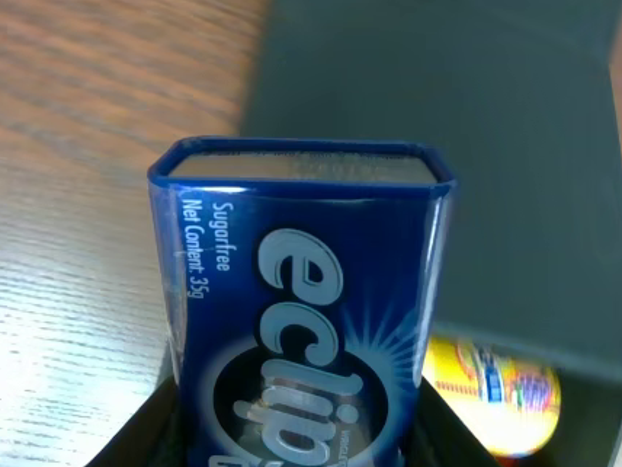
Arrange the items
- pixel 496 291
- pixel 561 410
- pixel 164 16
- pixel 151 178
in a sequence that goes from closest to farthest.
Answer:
pixel 151 178
pixel 496 291
pixel 164 16
pixel 561 410

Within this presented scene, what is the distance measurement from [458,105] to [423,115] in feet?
0.068

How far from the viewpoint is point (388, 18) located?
237mm

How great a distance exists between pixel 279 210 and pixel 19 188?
20.3cm

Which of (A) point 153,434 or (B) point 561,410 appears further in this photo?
(B) point 561,410

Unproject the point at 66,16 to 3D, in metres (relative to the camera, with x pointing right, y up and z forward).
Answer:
(-0.112, 0.099, 0.208)

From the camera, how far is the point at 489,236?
203mm

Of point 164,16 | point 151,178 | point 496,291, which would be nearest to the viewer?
point 151,178

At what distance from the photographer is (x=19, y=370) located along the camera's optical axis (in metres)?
0.220

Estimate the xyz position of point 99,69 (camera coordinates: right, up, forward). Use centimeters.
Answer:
(-9.9, 7.6, 21.4)

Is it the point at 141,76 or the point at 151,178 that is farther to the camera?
the point at 141,76

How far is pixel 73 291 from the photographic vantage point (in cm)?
22.2

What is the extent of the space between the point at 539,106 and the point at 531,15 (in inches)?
2.41

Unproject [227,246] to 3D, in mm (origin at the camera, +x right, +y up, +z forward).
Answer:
(-11, -2, 60)

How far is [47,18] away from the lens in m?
0.206

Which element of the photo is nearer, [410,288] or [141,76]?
[410,288]

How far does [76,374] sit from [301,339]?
0.677 feet

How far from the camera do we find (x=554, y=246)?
0.215m

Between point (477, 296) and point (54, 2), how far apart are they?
22.4 cm

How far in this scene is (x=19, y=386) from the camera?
22.1cm

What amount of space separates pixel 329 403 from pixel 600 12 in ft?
1.009

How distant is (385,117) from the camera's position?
0.233m

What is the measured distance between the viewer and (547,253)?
21.1 cm
